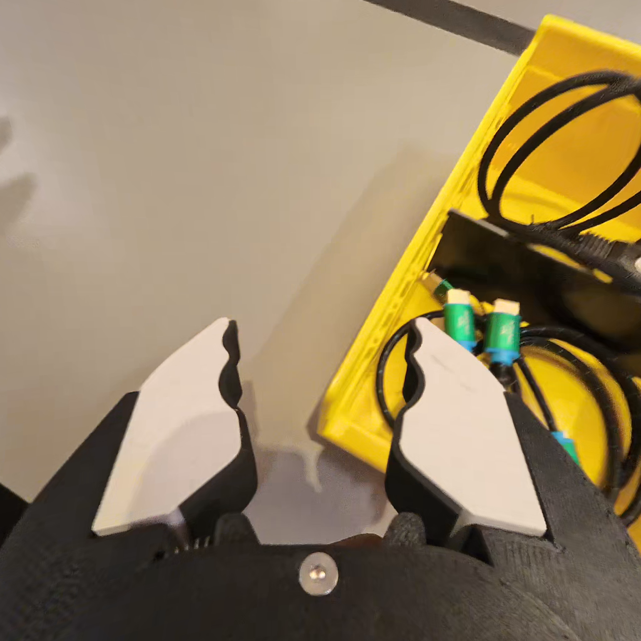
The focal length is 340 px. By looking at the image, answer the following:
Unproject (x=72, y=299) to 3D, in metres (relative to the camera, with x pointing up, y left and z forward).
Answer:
(0.015, 0.199, 0.275)

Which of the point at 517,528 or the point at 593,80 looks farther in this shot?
the point at 593,80

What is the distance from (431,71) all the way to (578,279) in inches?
11.31

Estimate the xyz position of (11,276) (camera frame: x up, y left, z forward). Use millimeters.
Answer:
(34, 254, 283)

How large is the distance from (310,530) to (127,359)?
18.4 cm

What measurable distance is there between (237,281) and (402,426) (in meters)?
0.227

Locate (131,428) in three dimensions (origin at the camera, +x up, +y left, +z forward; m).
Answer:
(-0.026, 0.044, 0.078)

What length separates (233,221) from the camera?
30.0 centimetres

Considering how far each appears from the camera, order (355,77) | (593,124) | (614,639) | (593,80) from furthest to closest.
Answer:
1. (355,77)
2. (593,124)
3. (593,80)
4. (614,639)

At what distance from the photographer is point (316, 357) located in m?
0.256

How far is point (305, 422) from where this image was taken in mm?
238

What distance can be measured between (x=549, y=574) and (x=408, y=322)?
0.203m

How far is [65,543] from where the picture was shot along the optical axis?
0.055 meters

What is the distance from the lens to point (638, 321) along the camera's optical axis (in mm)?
193

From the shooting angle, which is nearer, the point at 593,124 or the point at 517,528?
the point at 517,528

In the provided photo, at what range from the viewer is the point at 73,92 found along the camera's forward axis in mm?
354

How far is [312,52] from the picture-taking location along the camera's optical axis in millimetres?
371

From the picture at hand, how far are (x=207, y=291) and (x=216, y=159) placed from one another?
134mm

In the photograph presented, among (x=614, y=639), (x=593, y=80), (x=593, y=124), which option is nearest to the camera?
(x=614, y=639)

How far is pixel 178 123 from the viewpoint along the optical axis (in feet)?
1.111

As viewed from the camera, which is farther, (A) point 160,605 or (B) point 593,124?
(B) point 593,124

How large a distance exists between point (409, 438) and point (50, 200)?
0.374m

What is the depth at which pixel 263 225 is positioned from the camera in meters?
0.298
